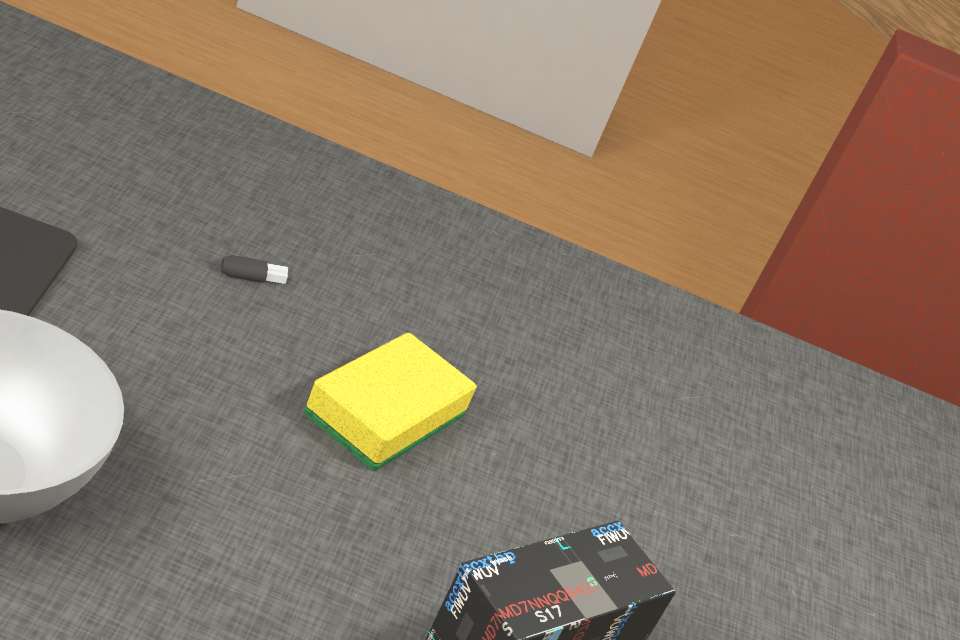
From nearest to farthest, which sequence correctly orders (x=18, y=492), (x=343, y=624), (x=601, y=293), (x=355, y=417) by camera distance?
(x=18, y=492) → (x=343, y=624) → (x=355, y=417) → (x=601, y=293)

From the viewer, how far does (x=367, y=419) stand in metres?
0.92

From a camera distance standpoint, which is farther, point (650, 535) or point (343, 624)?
point (650, 535)

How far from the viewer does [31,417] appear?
0.85 m

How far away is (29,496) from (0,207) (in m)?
0.32

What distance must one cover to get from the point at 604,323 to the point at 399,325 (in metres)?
0.18

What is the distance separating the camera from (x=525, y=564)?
80.9cm

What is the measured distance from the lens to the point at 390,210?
1.18 m

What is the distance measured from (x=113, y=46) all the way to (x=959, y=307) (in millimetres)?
1738

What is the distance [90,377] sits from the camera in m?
0.84

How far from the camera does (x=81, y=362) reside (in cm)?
84.2

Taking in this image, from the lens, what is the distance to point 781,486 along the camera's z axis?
106.0cm

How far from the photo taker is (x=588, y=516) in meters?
0.96

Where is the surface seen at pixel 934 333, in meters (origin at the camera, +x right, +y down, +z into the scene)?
(0.585, 0.017, 1.881)

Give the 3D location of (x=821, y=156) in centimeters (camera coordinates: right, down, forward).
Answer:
(83.2, -39.8, 355.9)

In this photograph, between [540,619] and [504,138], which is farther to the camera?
[504,138]

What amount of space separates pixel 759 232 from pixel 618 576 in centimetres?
239.9
